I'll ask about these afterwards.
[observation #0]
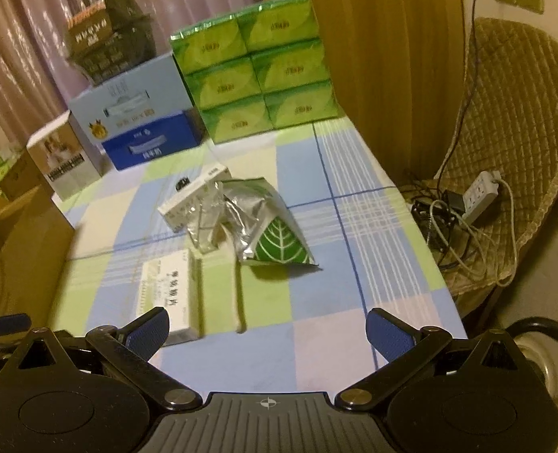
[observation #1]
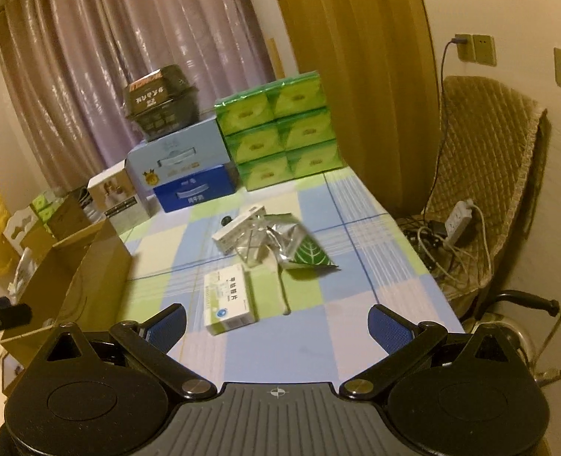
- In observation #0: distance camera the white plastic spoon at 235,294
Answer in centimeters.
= 33.7
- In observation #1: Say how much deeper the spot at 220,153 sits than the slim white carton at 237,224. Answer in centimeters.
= 14.0
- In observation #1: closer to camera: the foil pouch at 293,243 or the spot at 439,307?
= spot at 439,307
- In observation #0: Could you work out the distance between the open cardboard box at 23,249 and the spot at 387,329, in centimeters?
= 52.1
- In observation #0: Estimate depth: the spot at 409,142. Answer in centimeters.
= 87.9
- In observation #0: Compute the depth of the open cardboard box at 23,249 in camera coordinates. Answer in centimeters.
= 35.7
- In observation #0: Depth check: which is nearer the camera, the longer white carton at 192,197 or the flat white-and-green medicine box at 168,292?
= flat white-and-green medicine box
